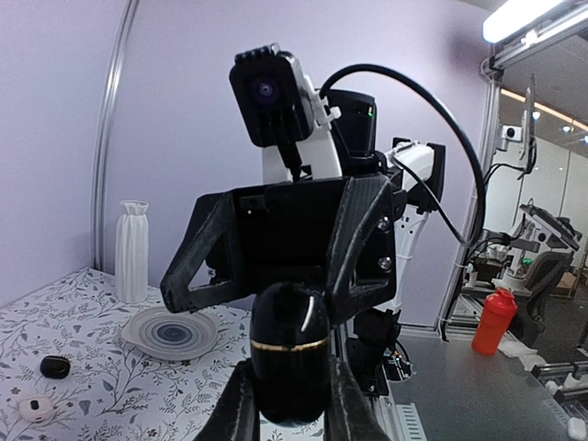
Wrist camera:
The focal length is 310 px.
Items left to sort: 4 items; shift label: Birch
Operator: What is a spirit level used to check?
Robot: Whether a surface is level or plumb
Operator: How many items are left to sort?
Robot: 4 items
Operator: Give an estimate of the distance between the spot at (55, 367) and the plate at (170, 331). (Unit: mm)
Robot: approx. 257 mm
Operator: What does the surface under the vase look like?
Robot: It is a white tabletop or cloth with a grey leafy pattern.
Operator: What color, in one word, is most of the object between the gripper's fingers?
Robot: Black
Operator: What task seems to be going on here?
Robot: A robot seems to be handling a rounded, glossy object near another robot arm.
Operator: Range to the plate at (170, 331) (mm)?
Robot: approx. 588 mm
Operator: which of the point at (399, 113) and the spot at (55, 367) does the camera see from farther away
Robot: the point at (399, 113)
